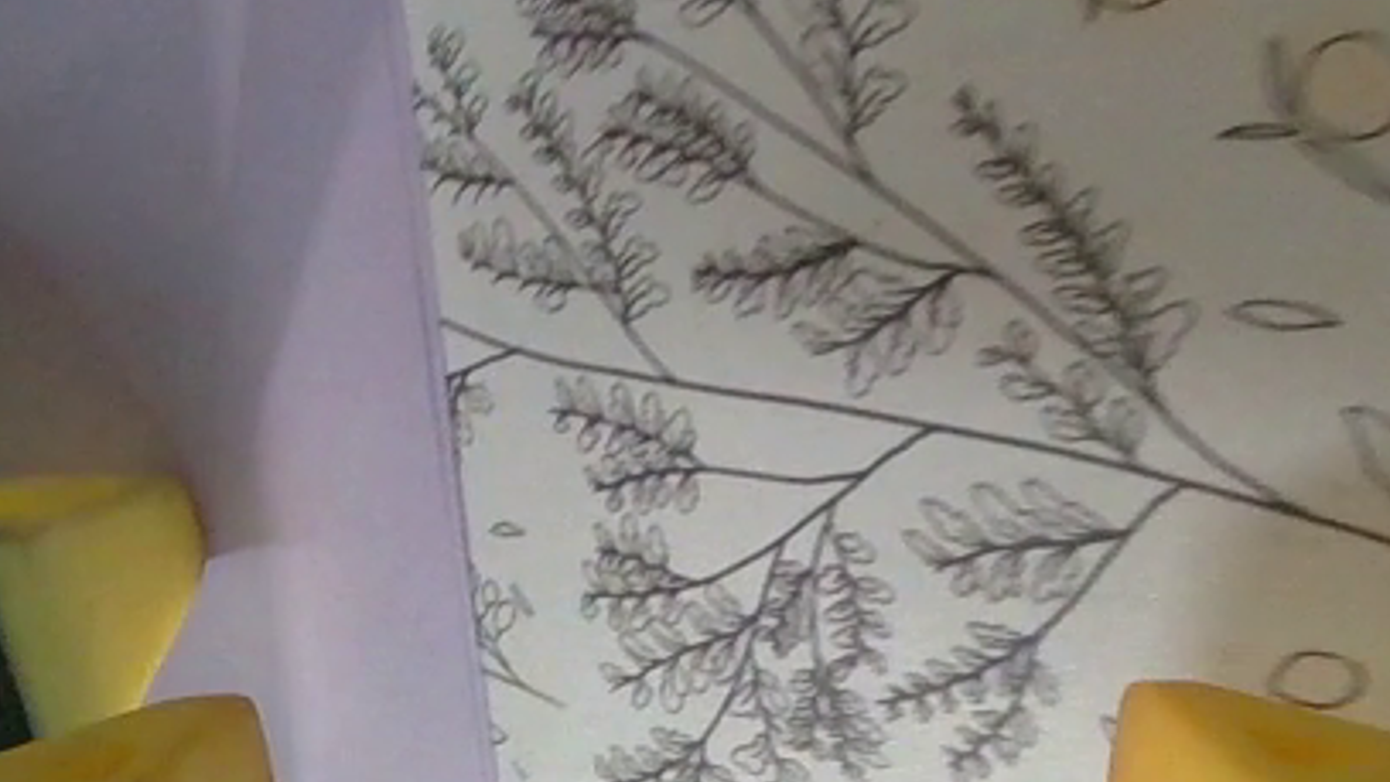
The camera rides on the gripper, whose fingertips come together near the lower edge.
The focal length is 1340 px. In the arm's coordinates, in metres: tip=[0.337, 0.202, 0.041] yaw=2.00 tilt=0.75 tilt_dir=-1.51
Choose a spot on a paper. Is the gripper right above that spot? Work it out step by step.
Paper: pixel (158, 110)
Spot straight below the gripper: (904, 609)
Error right in the picture ~ -0.110 m
Error up in the picture ~ 0.038 m
Picture right, in the arm's axes = (cos(yaw), sin(yaw)) = (cos(2.00), sin(2.00)) = (-0.416, 0.909)
Picture up, in the arm's axes = (-sin(yaw), cos(yaw)) = (-0.909, -0.416)
Move = error right * picture right + error up * picture up = -0.110 * (-0.416, 0.909) + 0.038 * (-0.909, -0.416) = (0.011, -0.116) m
New position = tip + move = (0.337, 0.202) + (0.011, -0.116) = (0.348, 0.086) m
Distance to move = sqrt(0.011**2 + (-0.116)**2) = 0.117 m
Lined up (within 0.02 m)? 0.117 >= 0.02, so no
